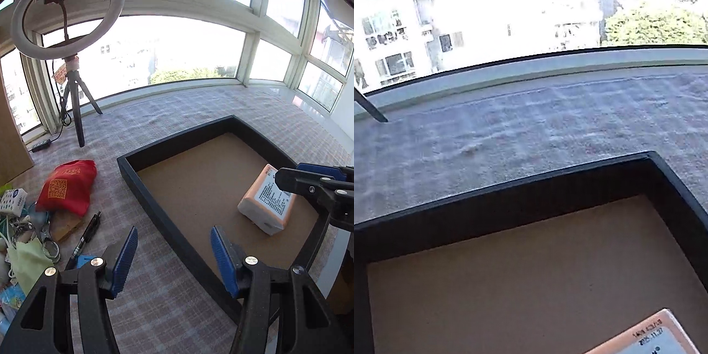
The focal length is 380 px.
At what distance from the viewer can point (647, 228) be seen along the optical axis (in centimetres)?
35.5

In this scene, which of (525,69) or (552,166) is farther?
(525,69)

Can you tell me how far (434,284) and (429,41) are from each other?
0.408 metres

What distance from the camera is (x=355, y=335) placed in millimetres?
243

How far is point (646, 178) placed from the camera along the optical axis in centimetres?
37.6

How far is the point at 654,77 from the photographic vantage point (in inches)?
24.10

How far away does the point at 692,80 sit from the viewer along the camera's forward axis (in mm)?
609

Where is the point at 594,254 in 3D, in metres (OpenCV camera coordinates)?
(0.057, 0.067, 0.333)

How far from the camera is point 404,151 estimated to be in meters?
0.473

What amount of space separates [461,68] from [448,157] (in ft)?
0.708

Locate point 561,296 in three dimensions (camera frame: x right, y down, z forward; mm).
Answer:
(26, 96, 300)

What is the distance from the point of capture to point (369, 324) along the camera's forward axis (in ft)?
0.905

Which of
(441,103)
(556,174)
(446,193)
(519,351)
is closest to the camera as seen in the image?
(519,351)

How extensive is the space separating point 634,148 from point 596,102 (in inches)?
4.57

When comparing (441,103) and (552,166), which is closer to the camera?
(552,166)

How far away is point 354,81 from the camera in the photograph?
0.559 meters

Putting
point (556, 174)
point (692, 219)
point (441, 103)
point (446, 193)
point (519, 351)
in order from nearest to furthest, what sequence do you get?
point (519, 351), point (692, 219), point (556, 174), point (446, 193), point (441, 103)

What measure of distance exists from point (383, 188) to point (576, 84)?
334 mm

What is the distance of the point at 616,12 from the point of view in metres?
0.617

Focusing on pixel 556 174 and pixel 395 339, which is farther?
pixel 556 174

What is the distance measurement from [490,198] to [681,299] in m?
0.185

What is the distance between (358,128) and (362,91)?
7.9 centimetres

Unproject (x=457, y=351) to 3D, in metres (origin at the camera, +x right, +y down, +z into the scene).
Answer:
(-0.054, 0.131, 0.264)
